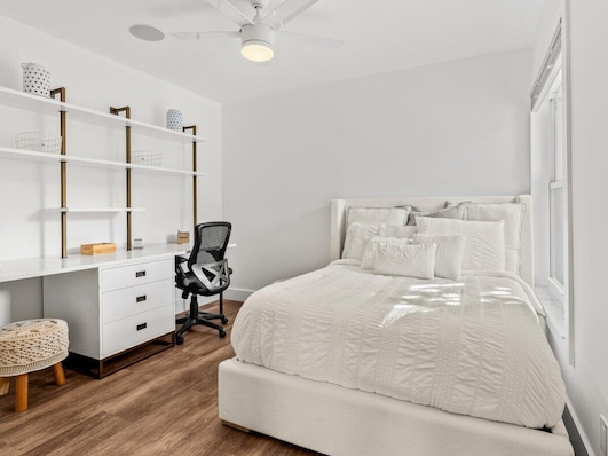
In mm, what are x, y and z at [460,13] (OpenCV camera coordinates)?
(1085, -1491, 2575)

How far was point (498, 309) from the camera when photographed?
65.1 inches

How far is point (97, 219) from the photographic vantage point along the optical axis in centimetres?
319

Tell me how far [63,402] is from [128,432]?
59 centimetres

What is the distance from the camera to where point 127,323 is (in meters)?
2.64

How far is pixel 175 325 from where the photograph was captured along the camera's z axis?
3.35 m

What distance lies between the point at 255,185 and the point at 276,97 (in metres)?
1.04

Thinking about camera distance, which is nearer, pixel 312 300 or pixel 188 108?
pixel 312 300

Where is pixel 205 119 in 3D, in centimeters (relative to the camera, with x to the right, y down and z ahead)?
(-120, -131, 438)

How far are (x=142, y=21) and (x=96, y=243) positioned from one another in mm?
1843

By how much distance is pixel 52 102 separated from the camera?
8.10 ft

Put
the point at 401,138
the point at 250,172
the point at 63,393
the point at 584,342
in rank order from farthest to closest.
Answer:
the point at 250,172 > the point at 401,138 > the point at 63,393 > the point at 584,342

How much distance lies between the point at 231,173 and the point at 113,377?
8.94 feet

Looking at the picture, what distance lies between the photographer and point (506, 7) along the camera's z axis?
2517 millimetres

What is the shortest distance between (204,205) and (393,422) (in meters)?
3.45

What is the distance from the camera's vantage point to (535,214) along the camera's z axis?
3.08 m

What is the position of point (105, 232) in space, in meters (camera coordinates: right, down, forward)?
(-1.80, 0.04, 3.26)

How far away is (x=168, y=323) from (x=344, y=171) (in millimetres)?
2265

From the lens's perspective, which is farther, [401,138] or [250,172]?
[250,172]

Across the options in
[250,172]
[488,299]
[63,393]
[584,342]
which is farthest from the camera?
[250,172]

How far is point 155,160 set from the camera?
371 cm

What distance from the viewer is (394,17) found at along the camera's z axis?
2.60 metres

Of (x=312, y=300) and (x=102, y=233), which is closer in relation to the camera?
(x=312, y=300)
